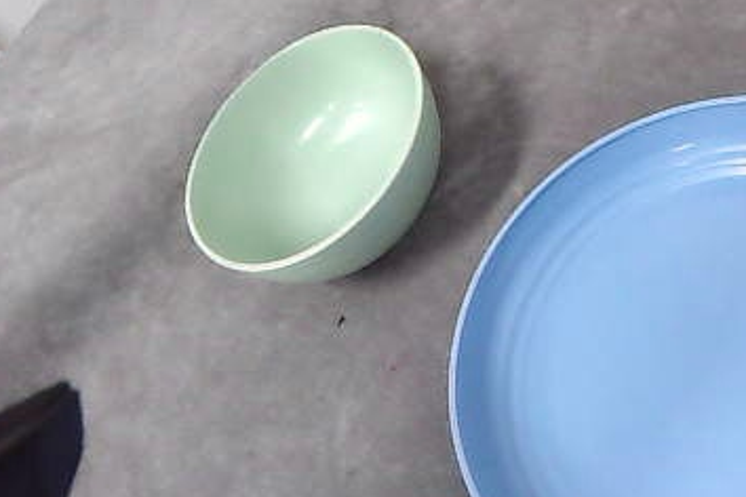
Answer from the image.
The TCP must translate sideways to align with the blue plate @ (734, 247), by 11 centimetres to the right.
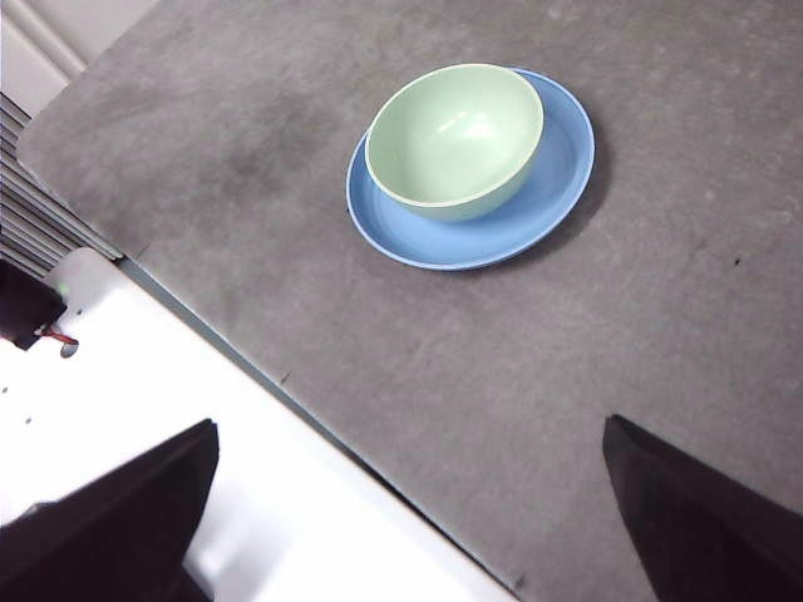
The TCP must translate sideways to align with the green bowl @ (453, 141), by 4 centimetres to the right.
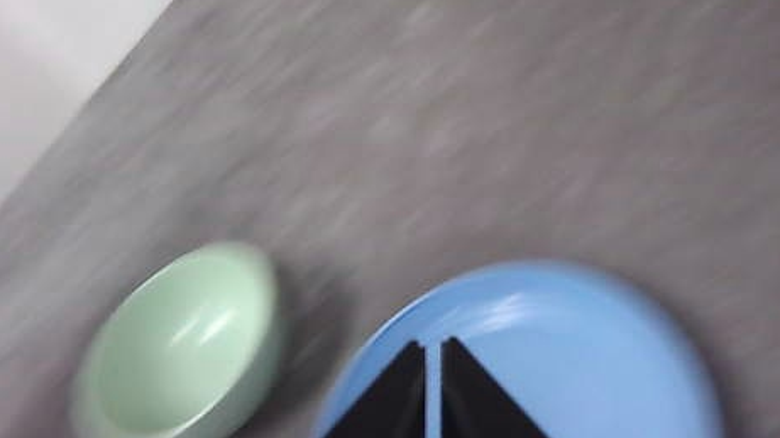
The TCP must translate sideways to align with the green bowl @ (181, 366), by 17 centimetres to the left.
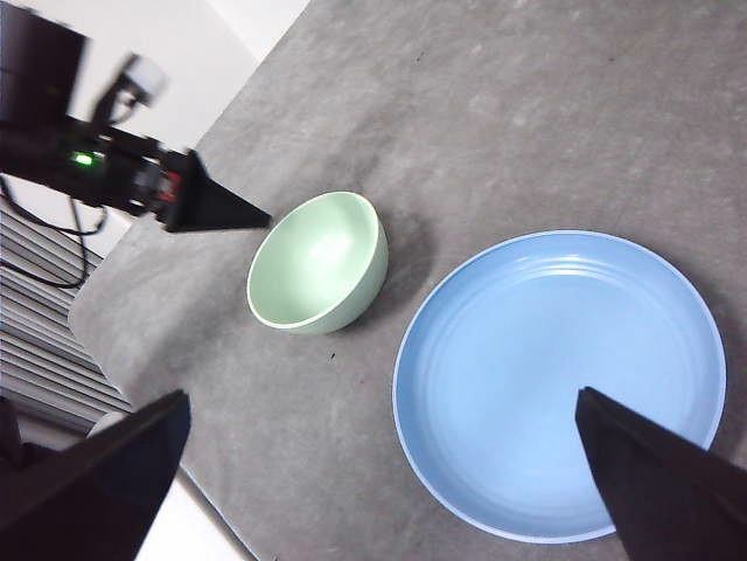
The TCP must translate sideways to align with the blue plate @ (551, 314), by 11 centimetres to the right.
